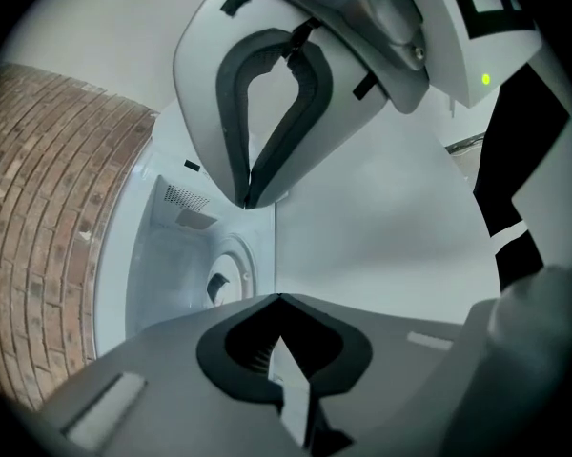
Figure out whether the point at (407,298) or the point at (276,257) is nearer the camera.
the point at (407,298)
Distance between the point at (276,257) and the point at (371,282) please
154 mm
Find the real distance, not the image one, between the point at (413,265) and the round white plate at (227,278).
273 mm
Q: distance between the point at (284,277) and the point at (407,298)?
174 mm
